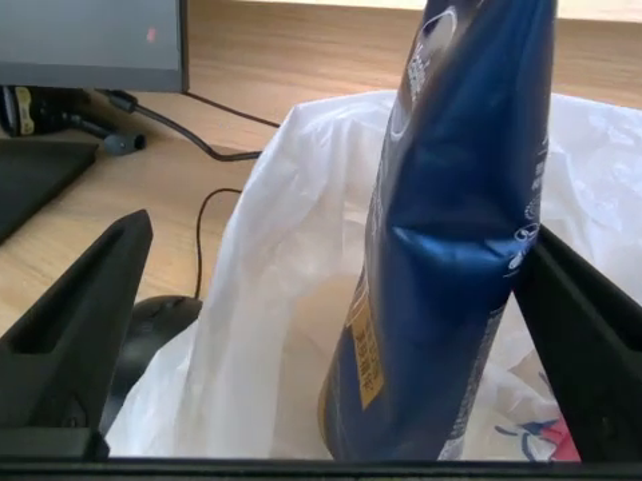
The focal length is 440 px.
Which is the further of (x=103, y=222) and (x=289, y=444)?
(x=103, y=222)

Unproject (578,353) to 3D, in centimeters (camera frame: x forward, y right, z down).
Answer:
(8.9, 5.0, 2.2)

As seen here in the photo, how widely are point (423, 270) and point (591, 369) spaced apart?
35 millimetres

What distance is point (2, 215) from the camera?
1.073 feet

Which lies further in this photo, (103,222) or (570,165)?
(103,222)

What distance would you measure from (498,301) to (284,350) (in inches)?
5.43

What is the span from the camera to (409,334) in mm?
105

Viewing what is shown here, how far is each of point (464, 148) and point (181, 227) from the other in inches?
11.69

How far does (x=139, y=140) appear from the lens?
18.23 inches

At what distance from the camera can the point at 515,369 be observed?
0.242 m

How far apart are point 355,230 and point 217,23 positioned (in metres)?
0.259

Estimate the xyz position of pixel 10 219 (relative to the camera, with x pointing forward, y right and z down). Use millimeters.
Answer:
(323, -238, -16)

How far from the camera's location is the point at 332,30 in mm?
347

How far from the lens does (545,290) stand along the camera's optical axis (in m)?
0.101

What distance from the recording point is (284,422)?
19.7 centimetres

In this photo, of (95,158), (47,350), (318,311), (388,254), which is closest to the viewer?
(47,350)

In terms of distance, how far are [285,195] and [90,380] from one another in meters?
0.103

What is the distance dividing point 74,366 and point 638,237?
214 millimetres

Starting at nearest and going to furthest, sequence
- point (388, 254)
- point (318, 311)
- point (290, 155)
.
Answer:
point (388, 254), point (290, 155), point (318, 311)

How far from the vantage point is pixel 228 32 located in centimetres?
37.4

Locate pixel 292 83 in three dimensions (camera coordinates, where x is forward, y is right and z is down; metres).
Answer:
(0.389, -0.026, -0.139)

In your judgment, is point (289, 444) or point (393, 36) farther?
point (393, 36)

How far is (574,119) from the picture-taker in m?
0.183
